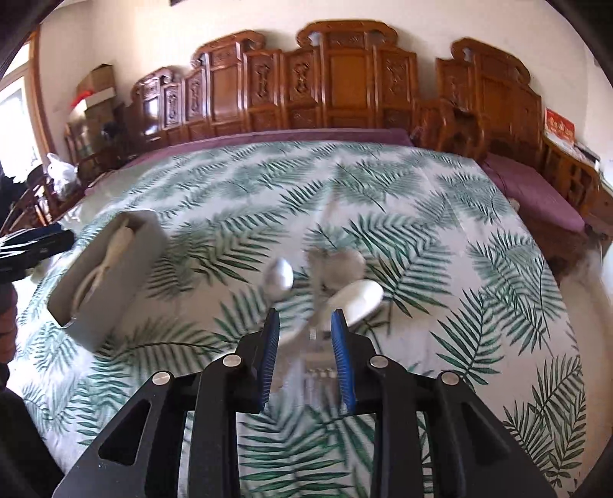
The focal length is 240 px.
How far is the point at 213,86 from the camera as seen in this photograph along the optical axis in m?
1.05

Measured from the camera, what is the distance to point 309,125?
1073mm

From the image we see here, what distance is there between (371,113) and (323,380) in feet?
3.84

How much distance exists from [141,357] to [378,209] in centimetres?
34.1

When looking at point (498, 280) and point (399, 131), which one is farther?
point (399, 131)

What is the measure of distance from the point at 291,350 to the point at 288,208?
21.0 centimetres

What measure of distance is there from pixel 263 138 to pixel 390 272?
100.9 cm

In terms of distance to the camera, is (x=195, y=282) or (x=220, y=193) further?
(x=220, y=193)

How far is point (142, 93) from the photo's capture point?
44.45 inches

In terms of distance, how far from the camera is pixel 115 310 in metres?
0.21

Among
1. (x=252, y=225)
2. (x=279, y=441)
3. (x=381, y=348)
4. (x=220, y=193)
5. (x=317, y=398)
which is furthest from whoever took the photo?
(x=220, y=193)

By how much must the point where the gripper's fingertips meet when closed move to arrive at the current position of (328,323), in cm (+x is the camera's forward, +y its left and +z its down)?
(6.1, -1.9, 1.8)

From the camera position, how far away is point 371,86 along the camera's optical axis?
2.904ft

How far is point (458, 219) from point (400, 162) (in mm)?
205

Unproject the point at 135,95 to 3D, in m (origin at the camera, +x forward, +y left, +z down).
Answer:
(1.146, 1.332, -1.277)

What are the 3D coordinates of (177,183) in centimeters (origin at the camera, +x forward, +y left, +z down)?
(46.4, 29.2, -17.1)

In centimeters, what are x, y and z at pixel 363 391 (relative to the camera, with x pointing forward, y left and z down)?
(6.4, -1.8, 4.2)

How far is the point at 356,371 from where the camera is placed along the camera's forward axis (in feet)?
0.24

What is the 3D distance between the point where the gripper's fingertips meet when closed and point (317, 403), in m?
0.07

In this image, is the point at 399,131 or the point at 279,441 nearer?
the point at 279,441

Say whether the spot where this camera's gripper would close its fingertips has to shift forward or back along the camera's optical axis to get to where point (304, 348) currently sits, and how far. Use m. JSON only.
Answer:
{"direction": "forward", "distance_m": 0.051}

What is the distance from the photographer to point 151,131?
1.29 metres

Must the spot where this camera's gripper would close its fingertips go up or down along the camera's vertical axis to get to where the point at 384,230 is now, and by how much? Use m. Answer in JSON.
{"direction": "up", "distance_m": 0.071}

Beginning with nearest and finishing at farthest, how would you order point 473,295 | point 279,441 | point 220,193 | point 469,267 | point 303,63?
1. point 279,441
2. point 473,295
3. point 469,267
4. point 220,193
5. point 303,63

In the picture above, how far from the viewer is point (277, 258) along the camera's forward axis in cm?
26.1

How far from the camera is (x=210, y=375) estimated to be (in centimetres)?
6.7

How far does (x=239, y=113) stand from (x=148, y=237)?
3.893 feet
